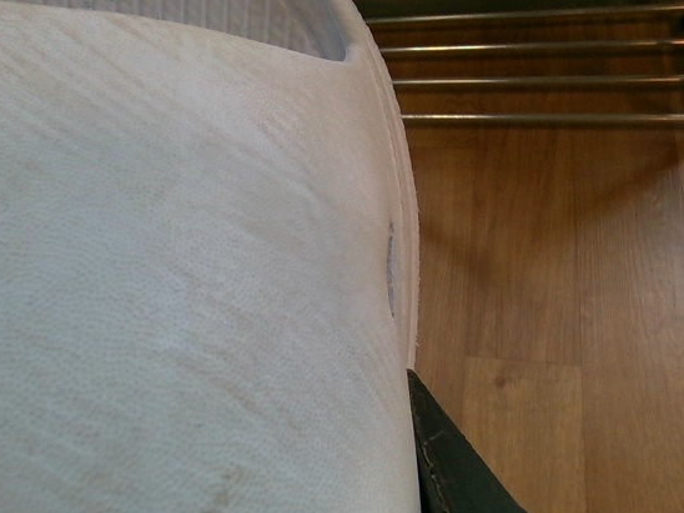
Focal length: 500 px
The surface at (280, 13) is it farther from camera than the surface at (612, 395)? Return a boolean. False
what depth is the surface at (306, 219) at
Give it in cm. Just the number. 6.7
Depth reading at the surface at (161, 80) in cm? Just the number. 6.6
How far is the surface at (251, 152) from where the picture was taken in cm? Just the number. 6.6
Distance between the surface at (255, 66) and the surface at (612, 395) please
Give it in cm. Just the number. 48.4
